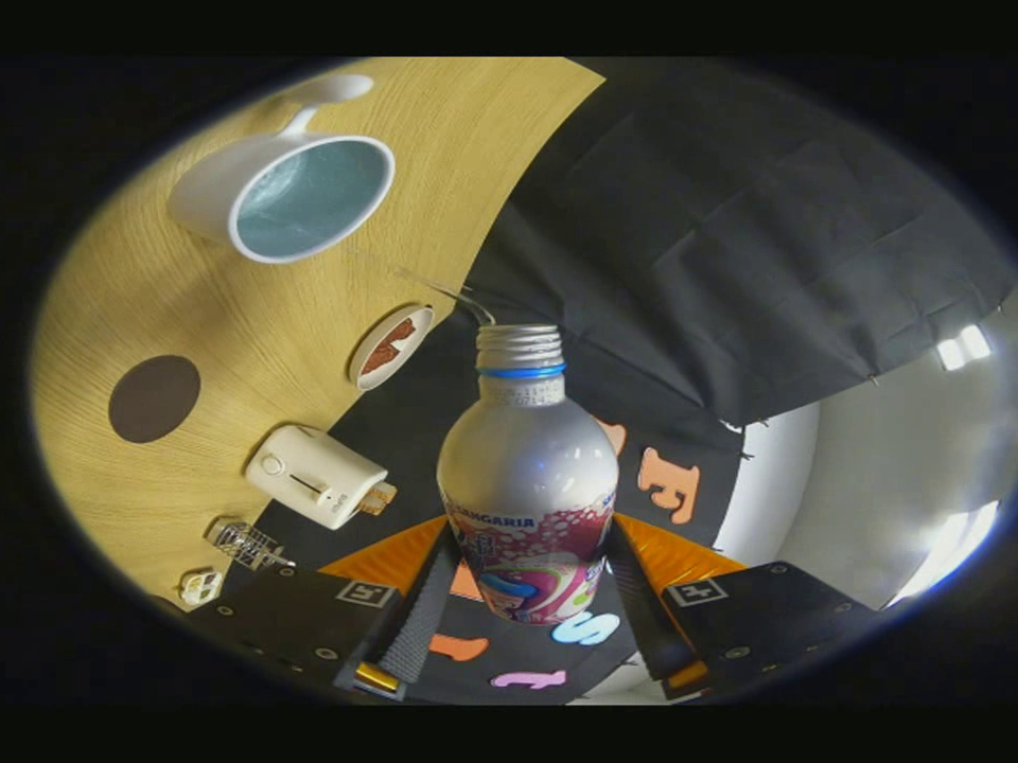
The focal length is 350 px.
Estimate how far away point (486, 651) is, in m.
0.64
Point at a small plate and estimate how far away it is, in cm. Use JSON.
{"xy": [417, 314], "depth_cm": 53.1}
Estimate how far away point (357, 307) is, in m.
0.38
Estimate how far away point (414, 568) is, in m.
0.10
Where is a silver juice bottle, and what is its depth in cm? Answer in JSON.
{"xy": [526, 457], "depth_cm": 10.1}
